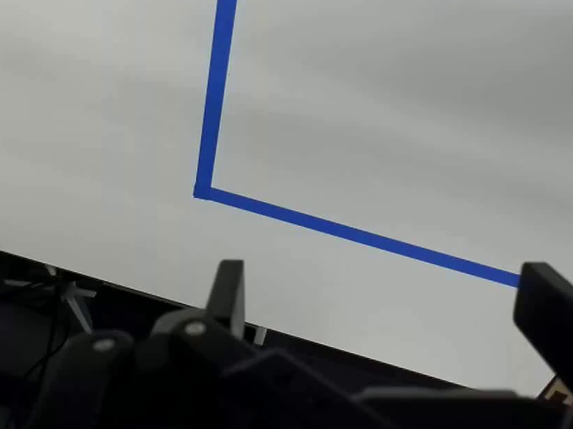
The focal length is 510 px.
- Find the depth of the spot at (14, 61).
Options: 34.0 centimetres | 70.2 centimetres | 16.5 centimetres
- 70.2 centimetres
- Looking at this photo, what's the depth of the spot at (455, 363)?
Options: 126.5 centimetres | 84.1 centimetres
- 84.1 centimetres
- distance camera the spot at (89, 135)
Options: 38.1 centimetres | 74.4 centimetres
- 74.4 centimetres
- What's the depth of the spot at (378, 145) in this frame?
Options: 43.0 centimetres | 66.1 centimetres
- 66.1 centimetres
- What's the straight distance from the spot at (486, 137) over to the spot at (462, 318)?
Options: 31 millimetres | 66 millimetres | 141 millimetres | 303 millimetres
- 303 millimetres
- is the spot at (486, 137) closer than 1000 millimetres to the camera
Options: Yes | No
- Yes
